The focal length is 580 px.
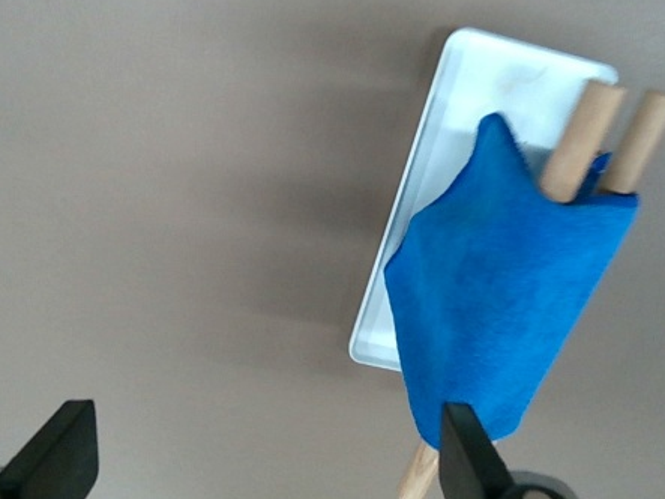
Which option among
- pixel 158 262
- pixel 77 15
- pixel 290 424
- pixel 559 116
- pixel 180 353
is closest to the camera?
pixel 77 15

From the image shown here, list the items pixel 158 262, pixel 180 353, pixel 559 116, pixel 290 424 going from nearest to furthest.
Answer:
pixel 559 116
pixel 158 262
pixel 180 353
pixel 290 424

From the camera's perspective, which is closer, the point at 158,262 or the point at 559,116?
the point at 559,116

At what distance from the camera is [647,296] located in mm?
428

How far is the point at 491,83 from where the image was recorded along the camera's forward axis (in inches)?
14.02

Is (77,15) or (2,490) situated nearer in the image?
(2,490)

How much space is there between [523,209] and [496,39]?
139 millimetres

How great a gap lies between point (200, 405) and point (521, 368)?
26.7 cm

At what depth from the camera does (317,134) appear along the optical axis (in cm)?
37.0

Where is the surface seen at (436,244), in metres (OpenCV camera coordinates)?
(0.056, -0.003, 0.319)

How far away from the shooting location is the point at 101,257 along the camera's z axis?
0.401 m

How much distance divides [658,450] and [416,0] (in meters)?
0.403

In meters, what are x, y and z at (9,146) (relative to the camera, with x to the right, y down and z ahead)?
(-0.211, -0.067, 0.365)

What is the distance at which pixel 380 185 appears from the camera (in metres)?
0.386

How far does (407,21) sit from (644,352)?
0.302 meters

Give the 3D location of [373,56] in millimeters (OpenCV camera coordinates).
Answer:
(24, -118, 352)

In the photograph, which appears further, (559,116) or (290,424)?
(290,424)

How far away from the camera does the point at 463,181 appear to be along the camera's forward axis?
0.317 metres

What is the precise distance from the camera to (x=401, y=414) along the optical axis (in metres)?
0.465

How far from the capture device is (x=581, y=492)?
1.661ft

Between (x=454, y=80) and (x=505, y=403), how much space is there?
0.189 m

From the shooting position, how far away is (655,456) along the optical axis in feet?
1.609

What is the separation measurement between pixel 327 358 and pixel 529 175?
232 mm
